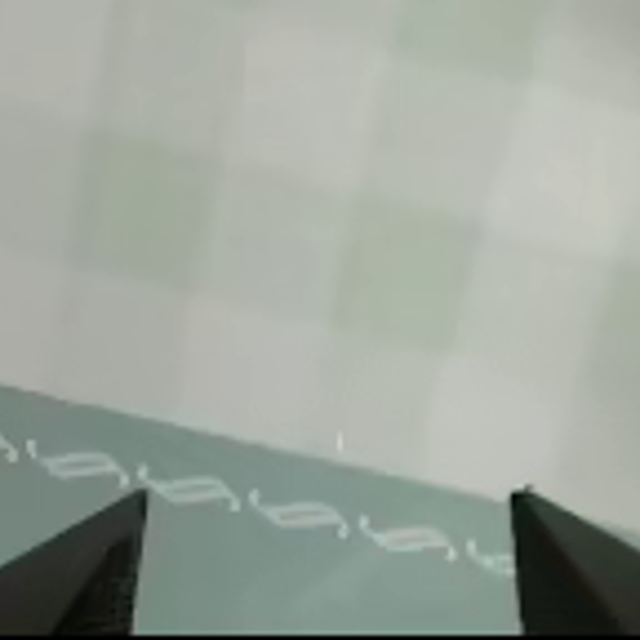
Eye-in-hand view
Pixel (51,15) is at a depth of 290 mm.
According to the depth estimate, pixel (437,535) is 333 mm from the camera.
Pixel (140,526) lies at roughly 185 mm from the camera.
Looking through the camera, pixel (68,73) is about 294 mm away.
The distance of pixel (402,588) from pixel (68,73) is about 193 mm.
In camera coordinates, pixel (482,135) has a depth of 301 mm.
